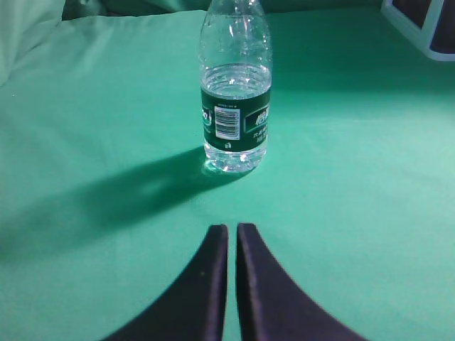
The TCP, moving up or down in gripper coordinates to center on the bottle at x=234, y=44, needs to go 6 cm up.
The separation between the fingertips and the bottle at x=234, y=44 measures 18 cm.
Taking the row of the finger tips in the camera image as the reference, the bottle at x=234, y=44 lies above it.
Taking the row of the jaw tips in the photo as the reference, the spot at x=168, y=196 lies above it.
